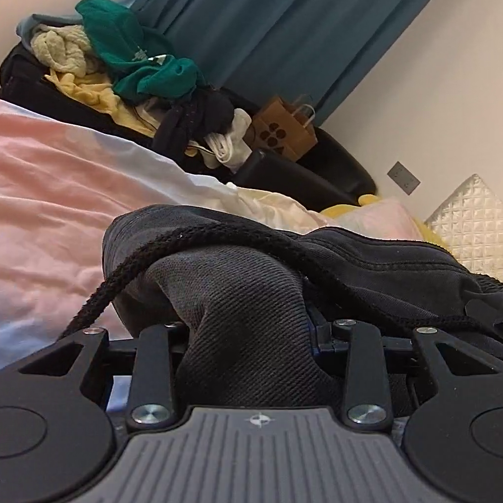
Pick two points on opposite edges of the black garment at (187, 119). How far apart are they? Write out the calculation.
Real size ≈ 16.9 cm
Edge pixels: (176, 101), (201, 140)
Size in pixels = sqrt((201 - 176)^2 + (140 - 101)^2) = 46 px
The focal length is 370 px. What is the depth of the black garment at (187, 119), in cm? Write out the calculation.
Depth = focal length * real size / size in pixels = 370 * 16.9 / 46 = 135.9 cm
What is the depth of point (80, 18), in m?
1.169
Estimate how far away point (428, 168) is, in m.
1.592
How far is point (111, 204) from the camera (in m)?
0.477
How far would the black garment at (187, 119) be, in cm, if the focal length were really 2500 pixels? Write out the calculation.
Depth = focal length * real size / size in pixels = 2500 * 16.9 / 46 = 918.5 cm
